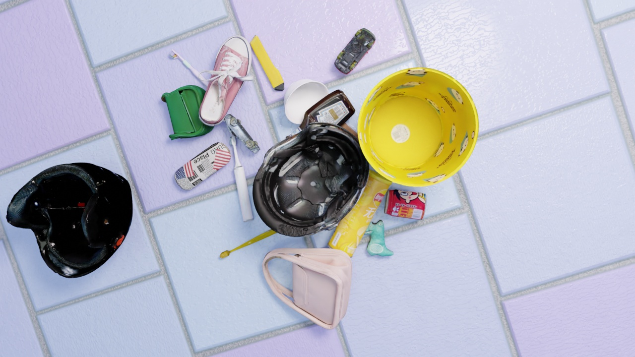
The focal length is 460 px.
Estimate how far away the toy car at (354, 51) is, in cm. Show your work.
Opposite edges: (370, 31), (338, 70)
Actual size ≈ 12.1 cm
Size in the image = sqrt((370 - 338)^2 + (70 - 31)^2) = 50 px
Depth = focal length * actual size / size in the image = 460 * 12.1 / 50 = 111.3 cm
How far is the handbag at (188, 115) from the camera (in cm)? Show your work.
Opposite edges: (181, 86), (192, 137)
Actual size ≈ 13.0 cm
Size in the image = sqrt((192 - 181)^2 + (137 - 86)^2) = 52 px
Depth = focal length * actual size / size in the image = 460 * 13.0 / 52 = 115.0 cm
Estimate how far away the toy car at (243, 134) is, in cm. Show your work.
Opposite edges: (226, 115), (256, 153)
Actual size ≈ 12.0 cm
Size in the image = sqrt((256 - 226)^2 + (153 - 115)^2) = 48 px
Depth = focal length * actual size / size in the image = 460 * 12.0 / 48 = 115.0 cm
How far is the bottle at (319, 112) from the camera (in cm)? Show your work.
Opposite edges: (288, 136), (356, 136)
Actual size ≈ 16.3 cm
Size in the image = 356 - 288 = 68 px
Depth = focal length * actual size / size in the image = 460 * 16.3 / 68 = 110.3 cm
